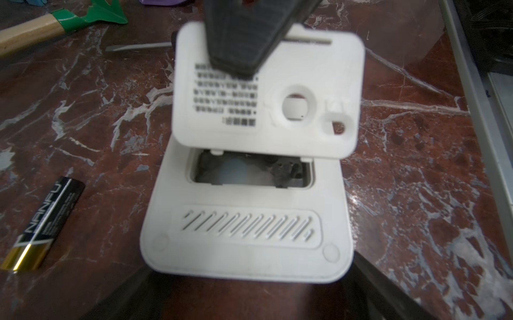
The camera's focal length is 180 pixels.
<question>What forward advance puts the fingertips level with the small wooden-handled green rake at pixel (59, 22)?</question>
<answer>17.2 cm</answer>
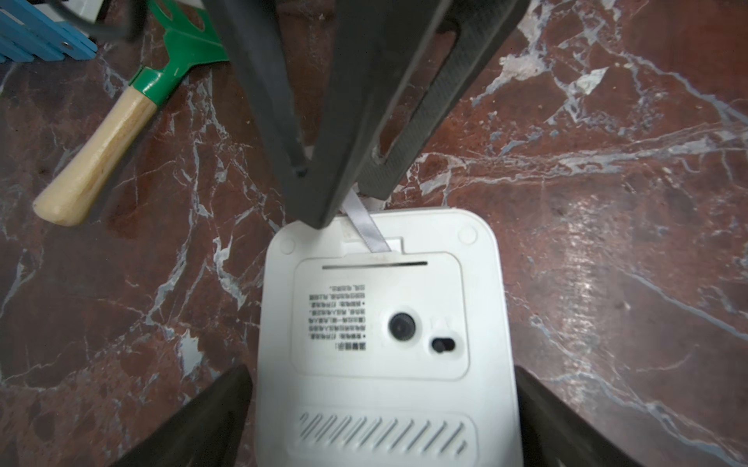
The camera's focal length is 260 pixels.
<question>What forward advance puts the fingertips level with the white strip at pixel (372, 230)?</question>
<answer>1.7 cm</answer>
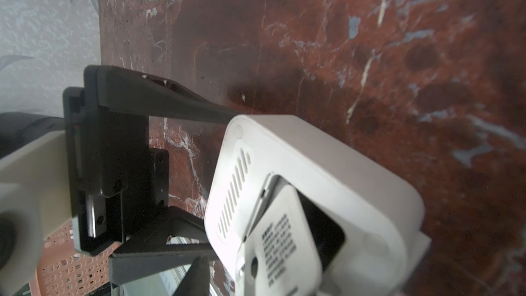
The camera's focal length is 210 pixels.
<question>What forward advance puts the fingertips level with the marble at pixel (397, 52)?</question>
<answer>2.8 cm</answer>
